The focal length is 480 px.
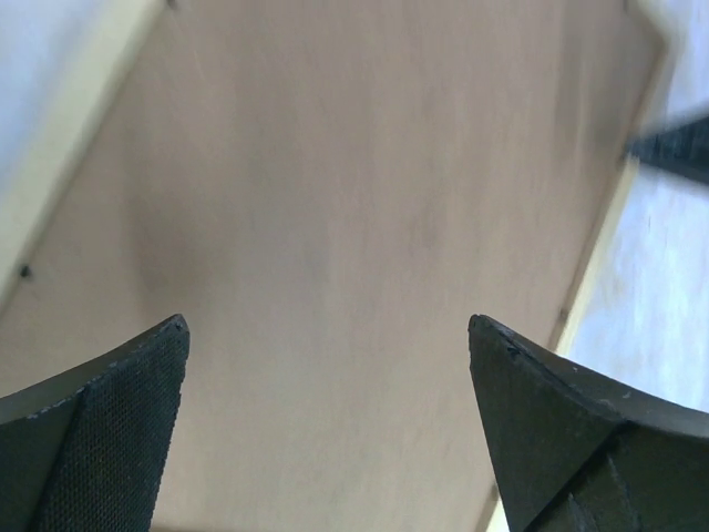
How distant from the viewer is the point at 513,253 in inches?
12.49

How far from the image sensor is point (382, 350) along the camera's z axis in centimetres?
27.2

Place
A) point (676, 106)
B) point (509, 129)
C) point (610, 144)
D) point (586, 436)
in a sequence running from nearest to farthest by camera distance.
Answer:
point (586, 436)
point (509, 129)
point (610, 144)
point (676, 106)

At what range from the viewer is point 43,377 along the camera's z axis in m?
0.185

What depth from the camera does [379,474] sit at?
28.1 cm

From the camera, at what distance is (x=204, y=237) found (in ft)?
0.699

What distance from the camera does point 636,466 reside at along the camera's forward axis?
7.0cm

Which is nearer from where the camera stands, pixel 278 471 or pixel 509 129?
pixel 278 471

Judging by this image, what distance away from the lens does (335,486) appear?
266 millimetres

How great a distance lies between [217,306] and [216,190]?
0.054 m

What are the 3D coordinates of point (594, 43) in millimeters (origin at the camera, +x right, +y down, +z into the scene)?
(165, -154, 337)

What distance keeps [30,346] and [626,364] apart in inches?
16.73

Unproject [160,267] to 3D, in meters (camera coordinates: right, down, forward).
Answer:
(-0.085, 0.001, 0.204)

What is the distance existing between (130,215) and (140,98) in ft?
0.160

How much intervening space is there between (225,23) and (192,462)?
20.1cm

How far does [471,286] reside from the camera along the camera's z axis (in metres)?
0.302

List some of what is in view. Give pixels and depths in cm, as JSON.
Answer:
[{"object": "rail", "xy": [40, 188], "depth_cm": 17.7}, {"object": "backing board", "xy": [339, 200], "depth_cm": 24.7}]

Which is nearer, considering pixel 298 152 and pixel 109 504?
pixel 109 504
